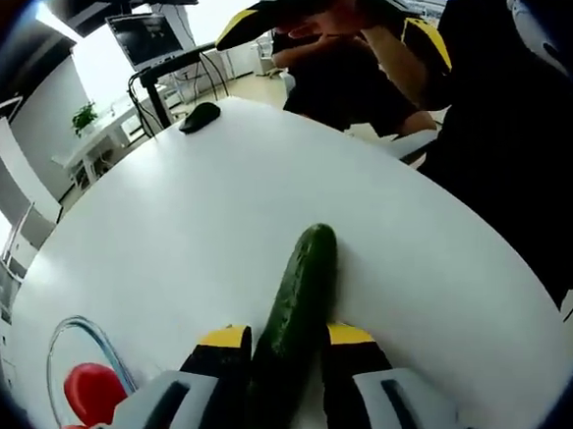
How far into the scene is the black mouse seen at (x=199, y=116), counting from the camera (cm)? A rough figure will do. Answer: 35
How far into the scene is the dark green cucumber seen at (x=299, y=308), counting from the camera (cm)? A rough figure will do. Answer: 11
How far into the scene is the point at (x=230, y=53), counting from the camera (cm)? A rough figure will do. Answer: 317
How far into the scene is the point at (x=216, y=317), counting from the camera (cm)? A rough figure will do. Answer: 14
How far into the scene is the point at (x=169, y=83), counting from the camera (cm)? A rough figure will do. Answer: 261
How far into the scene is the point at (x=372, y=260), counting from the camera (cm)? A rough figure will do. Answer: 15
